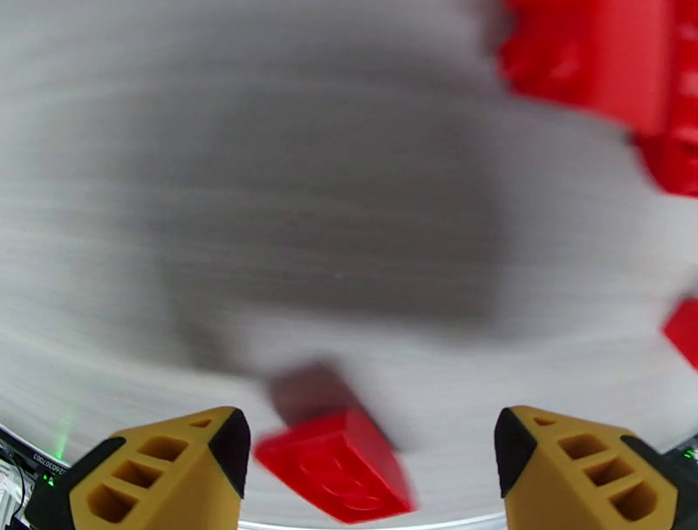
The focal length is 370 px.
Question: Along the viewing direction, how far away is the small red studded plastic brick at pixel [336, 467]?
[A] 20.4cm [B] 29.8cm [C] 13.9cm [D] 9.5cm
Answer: [D] 9.5cm

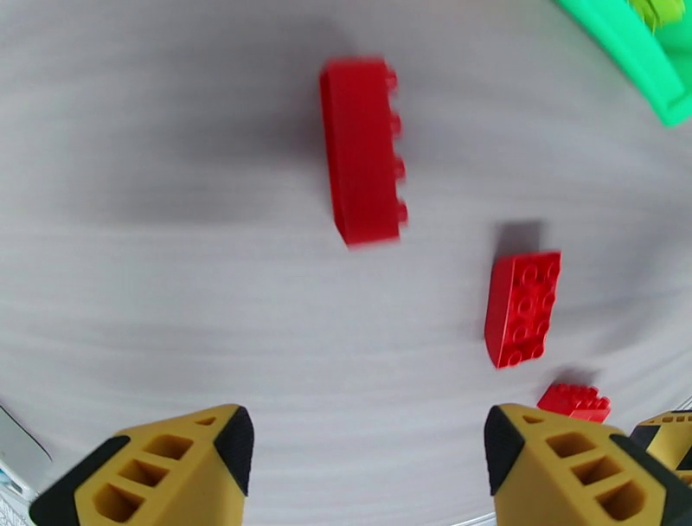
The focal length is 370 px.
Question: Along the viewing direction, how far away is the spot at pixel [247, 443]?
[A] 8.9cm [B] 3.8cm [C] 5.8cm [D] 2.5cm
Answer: [A] 8.9cm

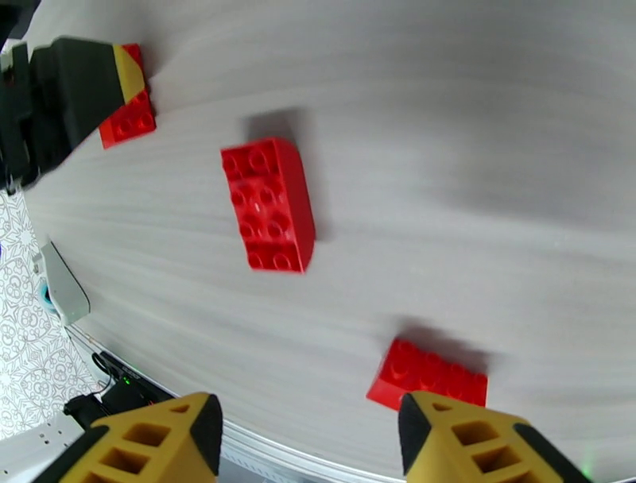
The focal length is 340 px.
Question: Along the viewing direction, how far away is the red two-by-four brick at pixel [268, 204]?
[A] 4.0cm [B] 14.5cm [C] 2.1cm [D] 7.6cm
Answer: [B] 14.5cm

